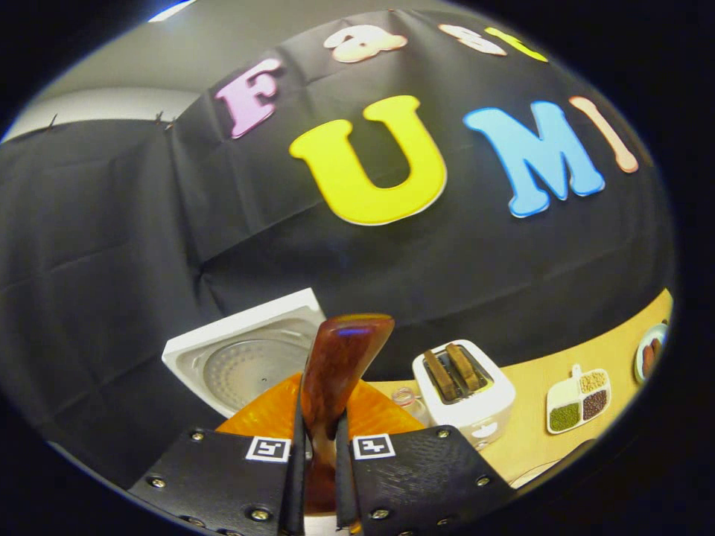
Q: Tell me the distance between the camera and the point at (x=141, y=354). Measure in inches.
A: 21.0 inches
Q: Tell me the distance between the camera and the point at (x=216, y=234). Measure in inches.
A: 24.1 inches
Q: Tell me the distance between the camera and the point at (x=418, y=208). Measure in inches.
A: 19.3 inches
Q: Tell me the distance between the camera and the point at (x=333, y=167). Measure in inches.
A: 20.0 inches
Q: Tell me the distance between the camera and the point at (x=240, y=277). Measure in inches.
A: 24.5 inches
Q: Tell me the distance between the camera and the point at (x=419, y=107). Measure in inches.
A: 16.8 inches
